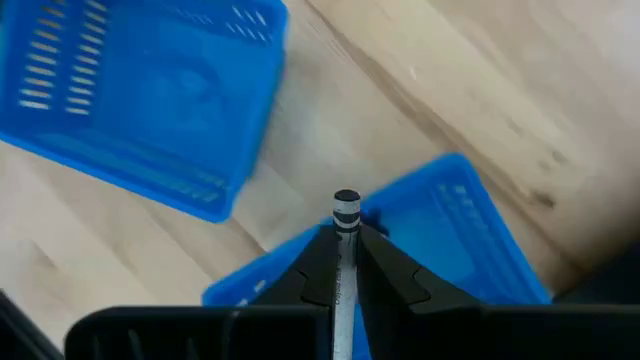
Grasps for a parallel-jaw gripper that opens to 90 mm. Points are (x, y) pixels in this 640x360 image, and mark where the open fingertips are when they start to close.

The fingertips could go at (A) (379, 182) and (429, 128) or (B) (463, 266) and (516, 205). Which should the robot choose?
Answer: B

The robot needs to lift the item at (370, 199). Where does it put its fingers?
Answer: [[451, 239], [501, 185]]

